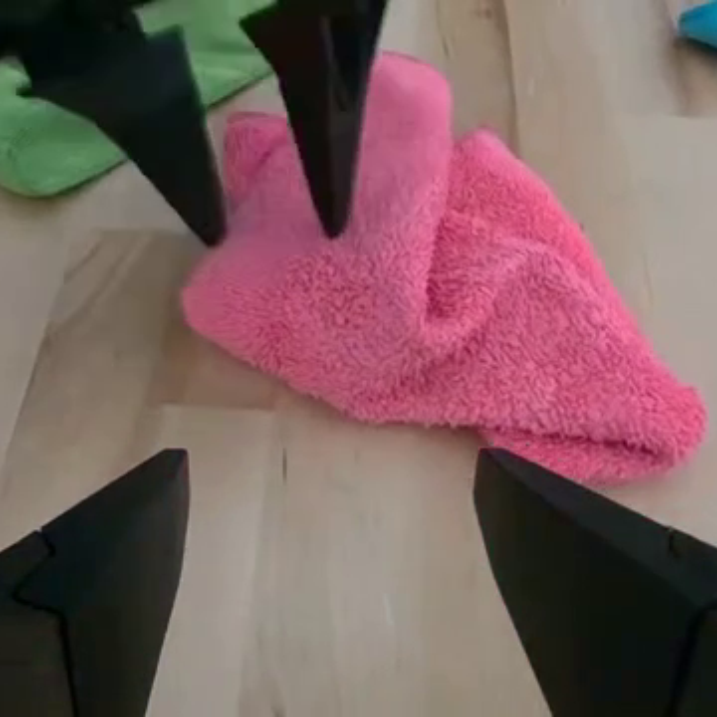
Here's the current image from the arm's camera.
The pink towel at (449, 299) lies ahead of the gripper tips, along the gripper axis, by 0.107 m.
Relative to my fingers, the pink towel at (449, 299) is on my right.
